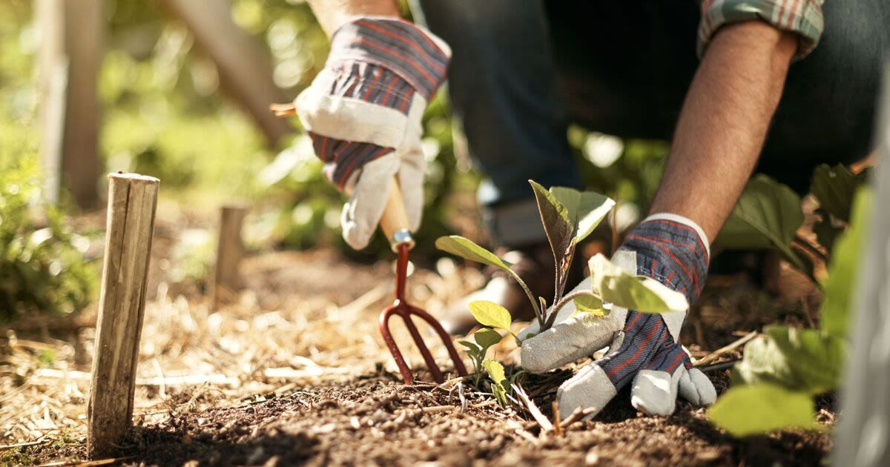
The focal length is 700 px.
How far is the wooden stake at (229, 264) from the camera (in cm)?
184.4
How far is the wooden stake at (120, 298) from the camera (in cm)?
87.0
